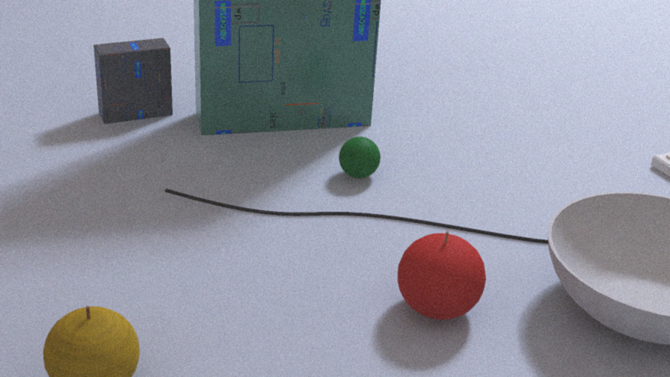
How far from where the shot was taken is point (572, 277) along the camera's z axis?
0.761 meters

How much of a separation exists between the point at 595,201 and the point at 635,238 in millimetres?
52

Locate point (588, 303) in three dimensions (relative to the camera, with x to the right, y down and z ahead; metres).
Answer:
(0.200, 0.090, 0.759)

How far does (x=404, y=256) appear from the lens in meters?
0.789

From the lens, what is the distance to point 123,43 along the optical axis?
1057 mm

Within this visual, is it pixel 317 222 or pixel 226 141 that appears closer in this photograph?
pixel 317 222

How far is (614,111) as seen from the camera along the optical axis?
116.8cm

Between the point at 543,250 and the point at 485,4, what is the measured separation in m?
0.669

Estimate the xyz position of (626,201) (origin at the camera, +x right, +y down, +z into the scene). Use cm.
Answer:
(26.5, 1.2, 87.7)

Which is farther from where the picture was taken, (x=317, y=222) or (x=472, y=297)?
(x=317, y=222)

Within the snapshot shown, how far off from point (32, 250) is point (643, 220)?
1.803ft

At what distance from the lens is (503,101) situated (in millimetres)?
1176

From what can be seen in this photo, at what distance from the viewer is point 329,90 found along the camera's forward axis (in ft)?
3.491

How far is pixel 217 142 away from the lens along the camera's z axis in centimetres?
104.5

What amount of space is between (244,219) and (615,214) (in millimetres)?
343

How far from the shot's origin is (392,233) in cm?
90.9

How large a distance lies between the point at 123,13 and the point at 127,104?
0.341 meters

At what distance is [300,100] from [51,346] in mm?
470

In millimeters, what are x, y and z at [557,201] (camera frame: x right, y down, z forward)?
(225, 13, 976)

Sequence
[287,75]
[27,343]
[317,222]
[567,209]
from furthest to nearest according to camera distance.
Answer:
1. [287,75]
2. [317,222]
3. [567,209]
4. [27,343]

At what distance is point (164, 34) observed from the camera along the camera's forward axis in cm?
130.1

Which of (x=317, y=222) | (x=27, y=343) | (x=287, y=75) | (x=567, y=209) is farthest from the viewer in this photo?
(x=287, y=75)
